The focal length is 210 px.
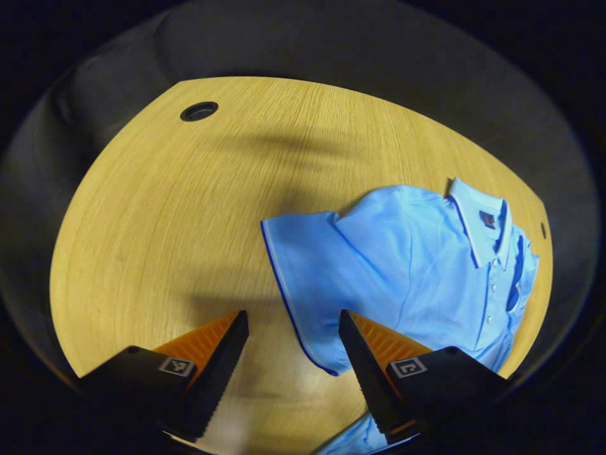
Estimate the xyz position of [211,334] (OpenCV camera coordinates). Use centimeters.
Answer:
(-5.4, 7.2, 9.5)

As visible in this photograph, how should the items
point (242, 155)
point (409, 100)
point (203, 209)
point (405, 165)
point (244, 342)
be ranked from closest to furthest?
point (244, 342), point (203, 209), point (242, 155), point (405, 165), point (409, 100)

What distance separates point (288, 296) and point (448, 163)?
282 millimetres

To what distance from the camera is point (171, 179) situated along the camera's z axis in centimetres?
15.7

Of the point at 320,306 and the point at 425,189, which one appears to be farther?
the point at 425,189

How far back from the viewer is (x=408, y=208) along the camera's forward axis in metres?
0.167

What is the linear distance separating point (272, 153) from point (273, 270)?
4.79 inches

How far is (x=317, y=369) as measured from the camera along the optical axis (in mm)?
121

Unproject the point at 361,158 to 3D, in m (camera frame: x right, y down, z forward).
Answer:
(0.061, -0.081, 0.192)

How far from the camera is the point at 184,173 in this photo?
0.161 meters

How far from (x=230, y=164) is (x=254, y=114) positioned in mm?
91

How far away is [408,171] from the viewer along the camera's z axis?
19.7cm

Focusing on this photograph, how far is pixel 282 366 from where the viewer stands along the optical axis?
0.120 m

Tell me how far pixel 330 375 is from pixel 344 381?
1.6cm

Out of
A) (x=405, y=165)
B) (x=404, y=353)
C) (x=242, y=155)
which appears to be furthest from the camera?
(x=405, y=165)

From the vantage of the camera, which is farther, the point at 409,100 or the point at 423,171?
the point at 409,100

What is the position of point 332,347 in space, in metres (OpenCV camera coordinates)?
(0.024, 0.104, 0.128)

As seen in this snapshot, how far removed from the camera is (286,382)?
0.114 meters

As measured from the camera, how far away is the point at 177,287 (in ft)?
0.423

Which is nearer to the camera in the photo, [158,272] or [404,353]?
[404,353]

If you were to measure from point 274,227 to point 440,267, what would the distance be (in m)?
0.150

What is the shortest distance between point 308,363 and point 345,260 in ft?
0.325

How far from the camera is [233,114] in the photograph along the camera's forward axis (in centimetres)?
19.5
